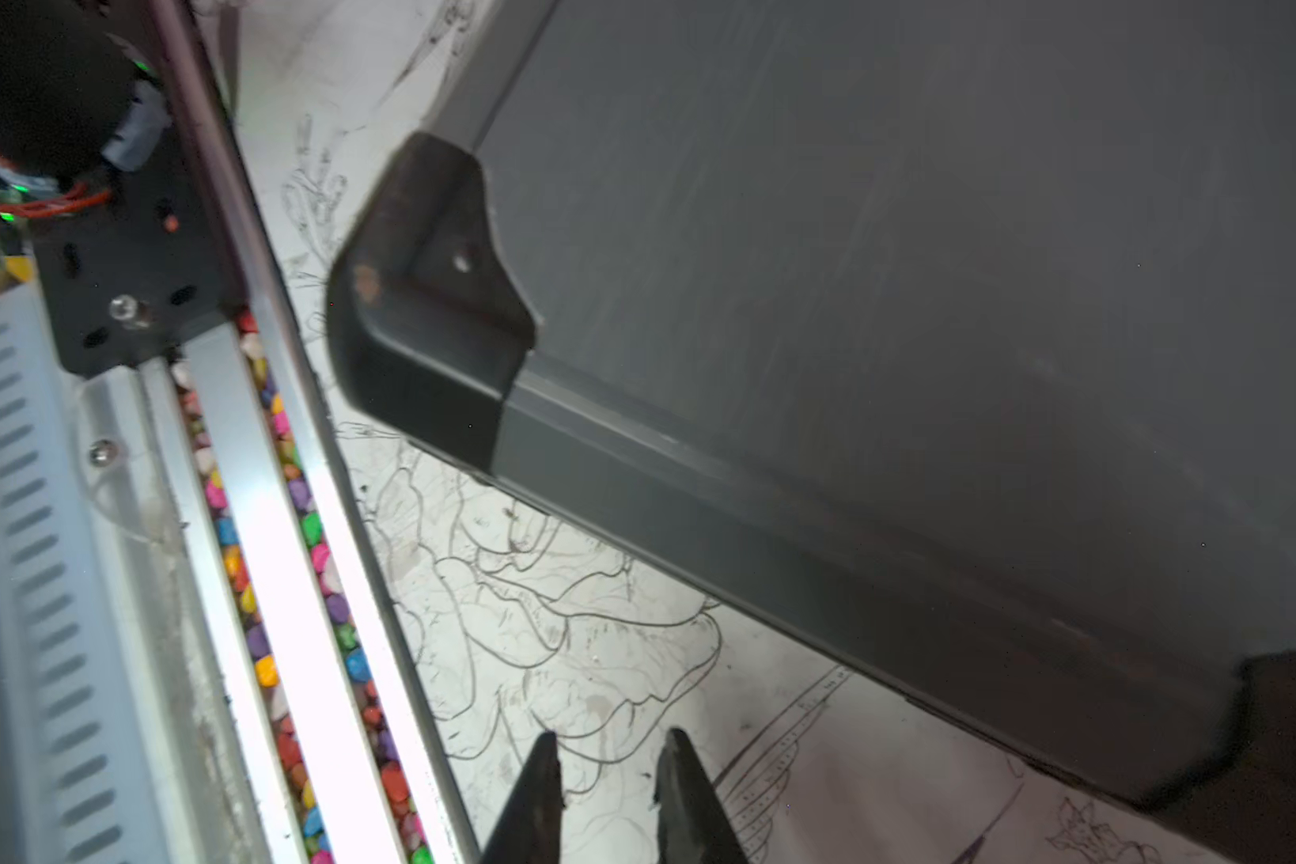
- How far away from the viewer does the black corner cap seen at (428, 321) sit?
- 3.7 in.
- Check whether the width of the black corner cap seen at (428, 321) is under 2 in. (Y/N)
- Y.
